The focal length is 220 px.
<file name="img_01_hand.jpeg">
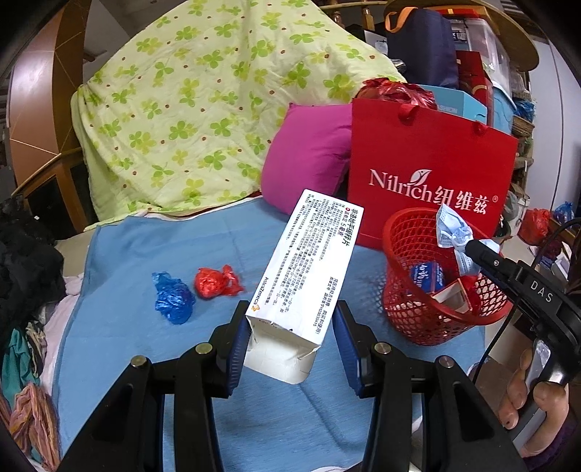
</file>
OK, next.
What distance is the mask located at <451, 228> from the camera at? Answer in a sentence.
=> The distance from the camera to the mask located at <451, 228> is 16.8 centimeters.
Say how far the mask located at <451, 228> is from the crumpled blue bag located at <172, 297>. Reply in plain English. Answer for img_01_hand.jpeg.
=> Straight-line distance, the mask located at <451, 228> to the crumpled blue bag located at <172, 297>: 40.4 centimeters.
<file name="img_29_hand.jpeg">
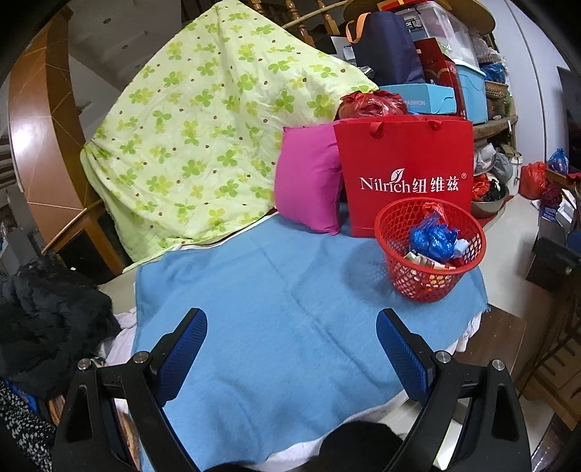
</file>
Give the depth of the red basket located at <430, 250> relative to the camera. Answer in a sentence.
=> The camera depth at the red basket located at <430, 250> is 35.6 centimeters.
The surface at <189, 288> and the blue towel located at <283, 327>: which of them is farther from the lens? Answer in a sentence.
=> Of the pair the surface at <189, 288> and the blue towel located at <283, 327>, the one farther out is the surface at <189, 288>.
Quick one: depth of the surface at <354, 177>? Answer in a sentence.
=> The distance between the lens and the surface at <354, 177> is 52.4 centimeters.
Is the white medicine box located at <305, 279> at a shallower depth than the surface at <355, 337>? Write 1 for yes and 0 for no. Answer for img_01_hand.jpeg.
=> 0
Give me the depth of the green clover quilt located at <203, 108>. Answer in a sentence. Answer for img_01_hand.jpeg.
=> The distance between the camera and the green clover quilt located at <203, 108> comes out to 82.4 centimeters.
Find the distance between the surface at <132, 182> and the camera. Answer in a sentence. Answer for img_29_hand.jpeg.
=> The camera depth at the surface at <132, 182> is 91.1 centimeters.
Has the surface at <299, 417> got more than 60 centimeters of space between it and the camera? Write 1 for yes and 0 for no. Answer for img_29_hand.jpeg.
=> 0
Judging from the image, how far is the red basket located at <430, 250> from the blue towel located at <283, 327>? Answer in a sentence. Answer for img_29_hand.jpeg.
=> The actual distance between the red basket located at <430, 250> and the blue towel located at <283, 327> is close to 33.7 centimeters.
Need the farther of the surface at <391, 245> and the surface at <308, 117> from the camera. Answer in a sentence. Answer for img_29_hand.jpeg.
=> When the surface at <391, 245> and the surface at <308, 117> are compared by camera distance, the farther is the surface at <308, 117>.
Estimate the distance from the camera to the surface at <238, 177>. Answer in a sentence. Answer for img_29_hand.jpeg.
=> The camera is separated from the surface at <238, 177> by 109.2 centimeters.
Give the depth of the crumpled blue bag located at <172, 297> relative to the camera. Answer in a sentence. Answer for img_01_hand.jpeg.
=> The crumpled blue bag located at <172, 297> is at a depth of 33.9 centimeters.
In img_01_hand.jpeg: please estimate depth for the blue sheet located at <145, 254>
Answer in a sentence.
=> From where the picture was taken, the blue sheet located at <145, 254> is about 57.2 centimeters away.
